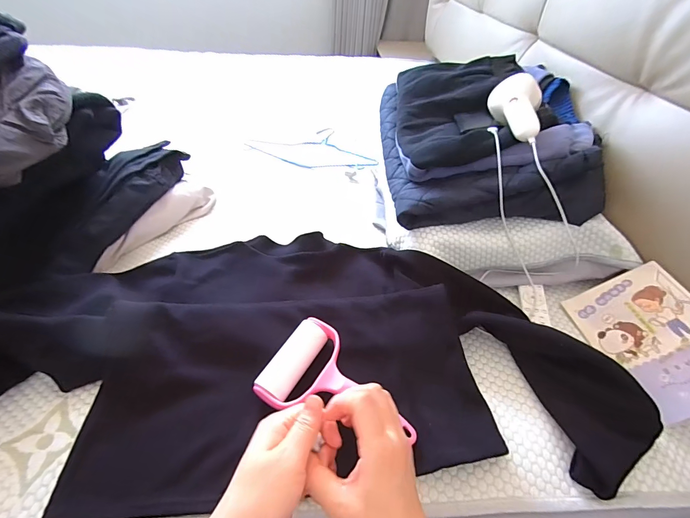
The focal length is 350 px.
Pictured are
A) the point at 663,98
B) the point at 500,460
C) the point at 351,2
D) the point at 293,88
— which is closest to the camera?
the point at 500,460

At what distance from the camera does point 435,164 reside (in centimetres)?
59.1

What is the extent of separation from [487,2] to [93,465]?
4.738 feet

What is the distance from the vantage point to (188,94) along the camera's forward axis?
129.5 centimetres

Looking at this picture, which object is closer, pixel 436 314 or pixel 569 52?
pixel 436 314

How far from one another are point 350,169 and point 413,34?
5.167ft

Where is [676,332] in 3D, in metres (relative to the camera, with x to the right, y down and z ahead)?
(0.440, 0.097, 0.471)

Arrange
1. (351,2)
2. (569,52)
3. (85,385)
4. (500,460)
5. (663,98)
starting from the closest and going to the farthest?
(500,460) < (85,385) < (663,98) < (569,52) < (351,2)

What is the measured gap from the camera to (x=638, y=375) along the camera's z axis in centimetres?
46.8

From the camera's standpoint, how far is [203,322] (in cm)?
48.8

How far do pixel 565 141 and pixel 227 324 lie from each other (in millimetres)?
570

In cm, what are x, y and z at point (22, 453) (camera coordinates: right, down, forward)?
(-35.5, 21.3, 39.0)

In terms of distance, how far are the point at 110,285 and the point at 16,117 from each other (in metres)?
0.253

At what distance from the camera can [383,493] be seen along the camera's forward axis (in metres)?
0.258

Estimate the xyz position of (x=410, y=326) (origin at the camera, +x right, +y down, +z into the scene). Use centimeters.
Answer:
(9.0, 9.3, 48.4)

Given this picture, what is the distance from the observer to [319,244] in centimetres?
64.5

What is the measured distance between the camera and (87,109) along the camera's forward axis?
61.2 centimetres

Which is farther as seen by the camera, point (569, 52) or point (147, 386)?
point (569, 52)

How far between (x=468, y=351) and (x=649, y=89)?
52.9cm

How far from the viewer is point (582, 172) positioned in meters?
0.516

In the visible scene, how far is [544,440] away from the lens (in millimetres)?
420

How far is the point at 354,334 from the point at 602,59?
0.695 meters

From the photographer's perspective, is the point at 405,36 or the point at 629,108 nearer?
the point at 629,108
